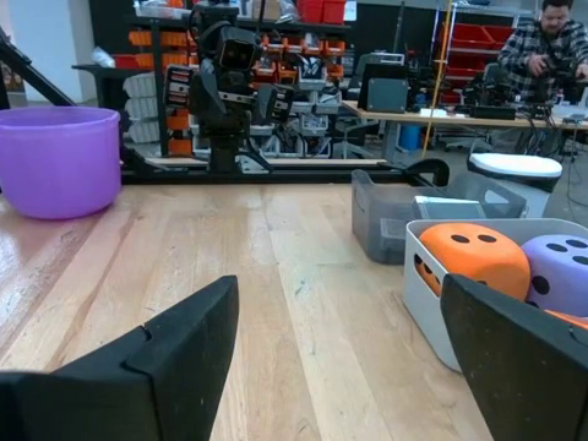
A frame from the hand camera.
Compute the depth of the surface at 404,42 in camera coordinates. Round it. 434 centimetres
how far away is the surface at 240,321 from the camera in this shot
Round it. 37 centimetres
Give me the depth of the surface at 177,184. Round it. 72 centimetres
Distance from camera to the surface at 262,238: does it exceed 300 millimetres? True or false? true
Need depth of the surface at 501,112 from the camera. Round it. 251 centimetres
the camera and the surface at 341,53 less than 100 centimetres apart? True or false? false
